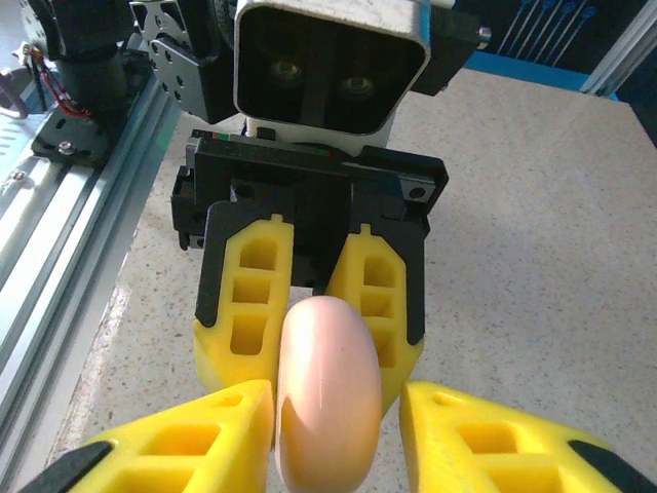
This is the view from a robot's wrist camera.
Input: Less than 110 mm from the camera: is that where the spot at pixel (140, 442) is?
Output: Yes.
Input: Less than 900 mm from the camera: is that where the spot at pixel (45, 69) is?
Output: Yes.
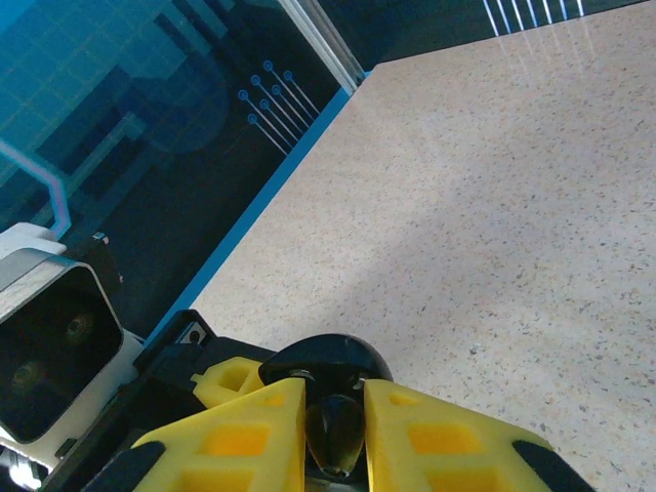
Input: Less than 50 mm from the camera: is that where the spot at pixel (67, 293) is?
Output: No.
Input: Less than 300 mm from the camera: is that where the spot at pixel (282, 246) is?
Output: No.
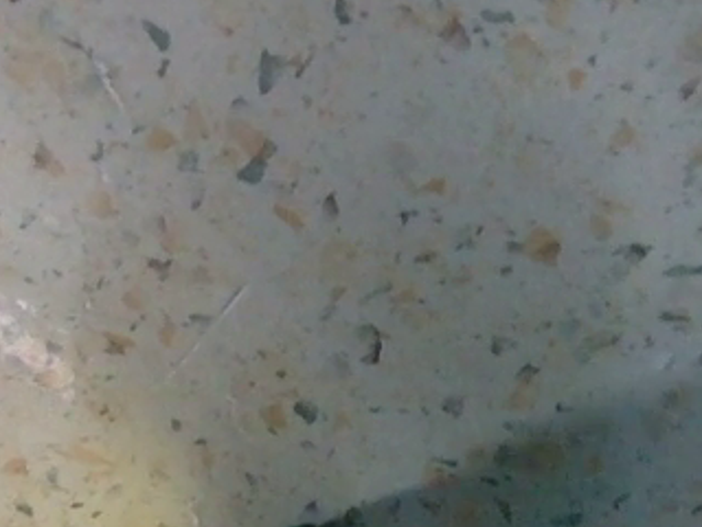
Input: Less than 110 mm from the camera: is that where the spot at pixel (450, 143) is?
Output: Yes.
Input: Less than 42 mm from the camera: is that where the spot at pixel (400, 220) is?
Output: No.
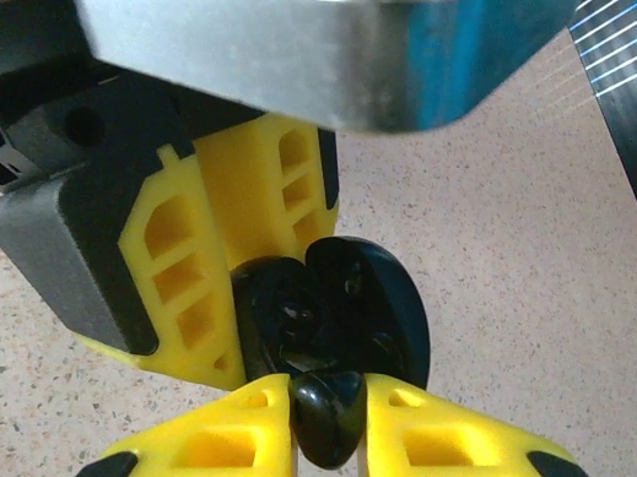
Input: Less than 800 mm from the camera: is that where the spot at pixel (636, 274) is?
Output: Yes.
Input: Less than 50 mm from the camera: is that where the spot at pixel (323, 437) is?
Output: No.
